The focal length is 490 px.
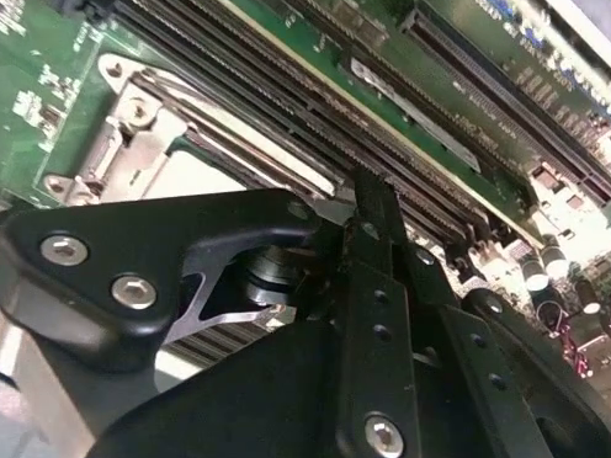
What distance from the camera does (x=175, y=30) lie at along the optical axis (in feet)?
0.469

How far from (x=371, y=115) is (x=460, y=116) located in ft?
0.103

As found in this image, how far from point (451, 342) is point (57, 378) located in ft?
0.208

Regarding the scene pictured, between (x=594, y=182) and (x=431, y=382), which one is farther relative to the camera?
(x=594, y=182)

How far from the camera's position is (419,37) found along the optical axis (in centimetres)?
12.8

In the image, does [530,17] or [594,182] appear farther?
[594,182]

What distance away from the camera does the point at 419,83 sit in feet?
0.477

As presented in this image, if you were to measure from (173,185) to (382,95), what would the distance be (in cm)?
7.7

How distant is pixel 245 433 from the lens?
0.207 feet

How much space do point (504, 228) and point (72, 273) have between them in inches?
5.22

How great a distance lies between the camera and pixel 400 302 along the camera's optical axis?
0.303 feet

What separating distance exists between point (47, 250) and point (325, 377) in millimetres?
45

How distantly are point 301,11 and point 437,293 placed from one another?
0.084 m

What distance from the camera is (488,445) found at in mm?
68

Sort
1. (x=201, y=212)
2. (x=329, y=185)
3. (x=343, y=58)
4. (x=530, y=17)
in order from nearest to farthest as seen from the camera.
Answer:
1. (x=530, y=17)
2. (x=201, y=212)
3. (x=343, y=58)
4. (x=329, y=185)

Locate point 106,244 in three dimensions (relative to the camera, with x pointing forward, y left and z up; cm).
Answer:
(7.8, 3.1, -0.2)

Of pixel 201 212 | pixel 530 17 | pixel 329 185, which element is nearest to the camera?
pixel 530 17

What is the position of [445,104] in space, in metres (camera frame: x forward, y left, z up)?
(0.149, -0.044, 0.039)

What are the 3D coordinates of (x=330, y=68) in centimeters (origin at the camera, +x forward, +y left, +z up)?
(13.3, -0.7, 4.4)

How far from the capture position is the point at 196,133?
0.161 m

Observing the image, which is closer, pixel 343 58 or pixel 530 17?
pixel 530 17

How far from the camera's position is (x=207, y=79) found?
0.150m

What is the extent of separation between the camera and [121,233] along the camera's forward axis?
3.23 inches
